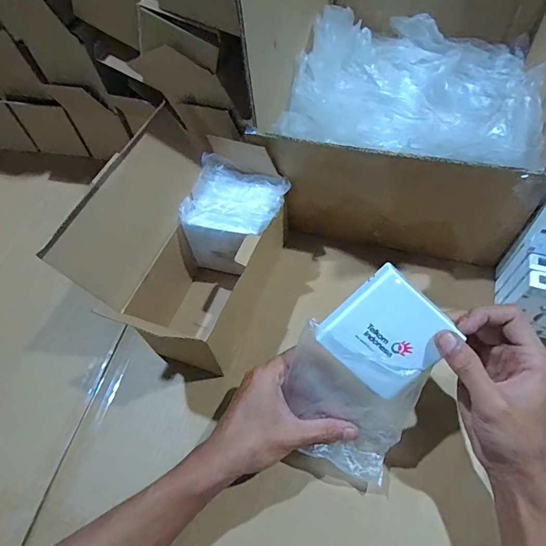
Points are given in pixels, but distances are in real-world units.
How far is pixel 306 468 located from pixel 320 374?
9.8cm

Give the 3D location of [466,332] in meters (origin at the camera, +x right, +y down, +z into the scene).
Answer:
(0.154, 0.047, 0.313)

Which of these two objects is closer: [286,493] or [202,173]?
[286,493]

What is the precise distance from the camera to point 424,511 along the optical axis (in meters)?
0.345

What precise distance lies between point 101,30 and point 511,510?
621 mm

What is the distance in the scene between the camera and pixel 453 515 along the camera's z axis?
0.342m

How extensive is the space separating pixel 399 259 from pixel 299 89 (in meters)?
0.246

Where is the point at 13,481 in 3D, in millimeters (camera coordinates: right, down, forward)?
(-256, 205, 387)

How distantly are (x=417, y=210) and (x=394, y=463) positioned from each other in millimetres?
268

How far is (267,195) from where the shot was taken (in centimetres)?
43.2

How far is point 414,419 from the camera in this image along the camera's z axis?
0.388 m

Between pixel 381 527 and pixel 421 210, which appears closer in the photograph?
pixel 381 527

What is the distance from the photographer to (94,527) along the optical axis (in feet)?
1.023

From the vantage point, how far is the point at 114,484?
1.256ft

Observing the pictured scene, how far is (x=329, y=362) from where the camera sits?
1.142ft

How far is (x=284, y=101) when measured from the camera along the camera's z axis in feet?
1.572

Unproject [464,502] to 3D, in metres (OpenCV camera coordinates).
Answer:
(0.169, 0.202, 0.346)

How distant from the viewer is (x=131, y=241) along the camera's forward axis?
0.387 m

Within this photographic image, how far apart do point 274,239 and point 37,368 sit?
314 mm

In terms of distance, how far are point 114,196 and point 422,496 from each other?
1.304 feet

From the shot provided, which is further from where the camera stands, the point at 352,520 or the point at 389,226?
the point at 389,226

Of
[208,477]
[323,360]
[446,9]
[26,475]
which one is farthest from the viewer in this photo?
[446,9]

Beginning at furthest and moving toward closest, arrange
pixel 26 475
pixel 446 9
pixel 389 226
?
pixel 446 9 → pixel 389 226 → pixel 26 475
